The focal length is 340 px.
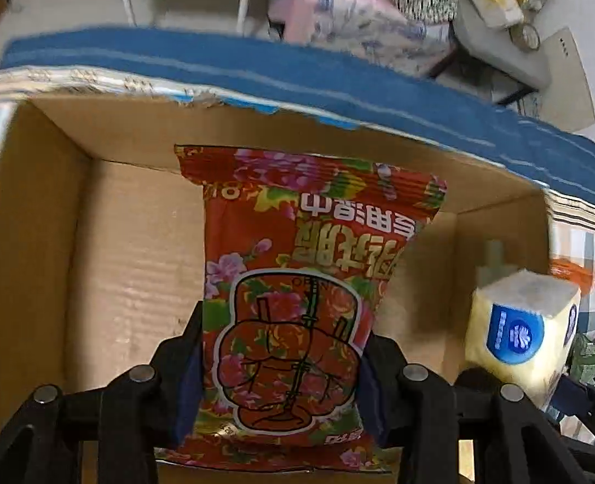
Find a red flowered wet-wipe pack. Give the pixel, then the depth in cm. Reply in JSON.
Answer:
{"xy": [300, 286], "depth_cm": 9.2}

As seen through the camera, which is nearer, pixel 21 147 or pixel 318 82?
pixel 21 147

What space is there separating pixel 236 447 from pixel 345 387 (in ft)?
0.13

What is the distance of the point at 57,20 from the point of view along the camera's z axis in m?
0.82

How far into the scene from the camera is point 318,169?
9.2cm

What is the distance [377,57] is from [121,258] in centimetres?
98.2

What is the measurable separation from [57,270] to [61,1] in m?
1.39

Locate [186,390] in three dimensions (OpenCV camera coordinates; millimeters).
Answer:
(-28, 38, 77)

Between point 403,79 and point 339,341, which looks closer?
point 339,341

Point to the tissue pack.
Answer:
[519, 332]

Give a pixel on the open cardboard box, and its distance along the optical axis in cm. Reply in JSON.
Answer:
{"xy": [120, 275], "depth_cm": 21.6}

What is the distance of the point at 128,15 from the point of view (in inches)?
28.51

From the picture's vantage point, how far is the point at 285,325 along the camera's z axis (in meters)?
0.09

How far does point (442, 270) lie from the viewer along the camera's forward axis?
0.905 feet

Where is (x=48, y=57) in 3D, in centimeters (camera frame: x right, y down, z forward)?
(-22.5, -16.4, 20.8)

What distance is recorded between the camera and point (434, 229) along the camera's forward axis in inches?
10.87

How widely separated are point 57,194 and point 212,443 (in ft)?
0.58

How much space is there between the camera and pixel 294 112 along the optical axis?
0.14m

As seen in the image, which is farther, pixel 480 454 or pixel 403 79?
pixel 403 79

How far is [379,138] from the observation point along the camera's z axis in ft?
0.52
